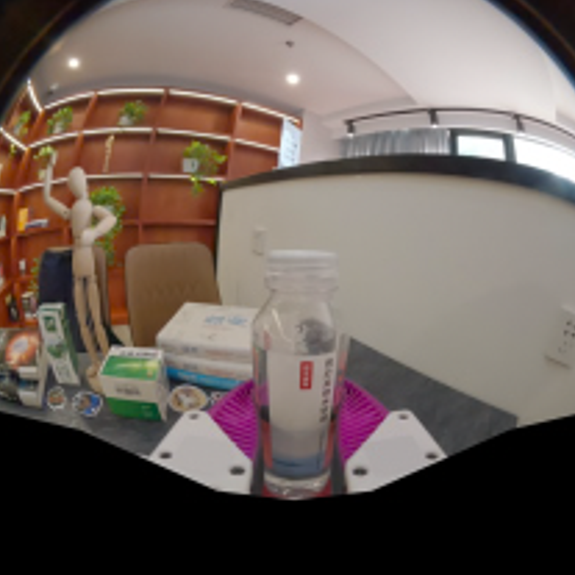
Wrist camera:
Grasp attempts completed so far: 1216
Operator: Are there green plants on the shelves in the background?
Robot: Yes, there are green plants on the shelves.
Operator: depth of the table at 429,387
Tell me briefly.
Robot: Around 36.6 cm.
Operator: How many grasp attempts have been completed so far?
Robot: 1216 grasp attempts
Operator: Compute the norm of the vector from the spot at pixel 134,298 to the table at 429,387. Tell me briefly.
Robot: Best guess: 93.2 cm.
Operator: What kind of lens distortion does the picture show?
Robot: Curved, fisheye-style distortion
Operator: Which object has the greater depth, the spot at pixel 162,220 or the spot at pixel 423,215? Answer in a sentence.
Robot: That's the spot at pixel 162,220.
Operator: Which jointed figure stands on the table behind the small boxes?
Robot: A wooden mannequin
